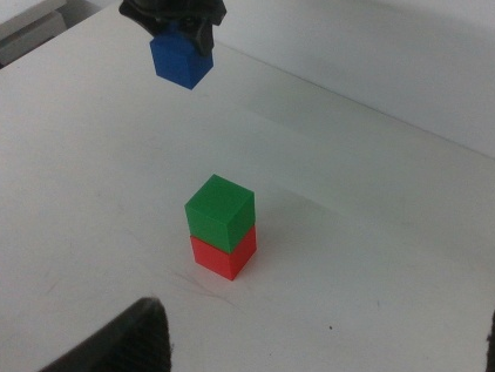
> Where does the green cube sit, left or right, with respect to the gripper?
Left, I think.
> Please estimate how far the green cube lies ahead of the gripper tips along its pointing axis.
Still 380 millimetres.
